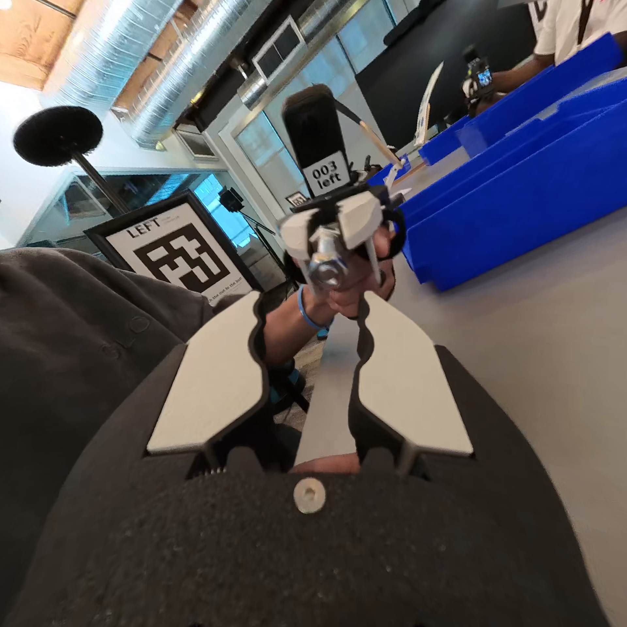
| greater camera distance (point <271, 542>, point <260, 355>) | Point <260, 355>. |
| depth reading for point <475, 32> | 2.8 m. |
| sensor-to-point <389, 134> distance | 3.3 m. |
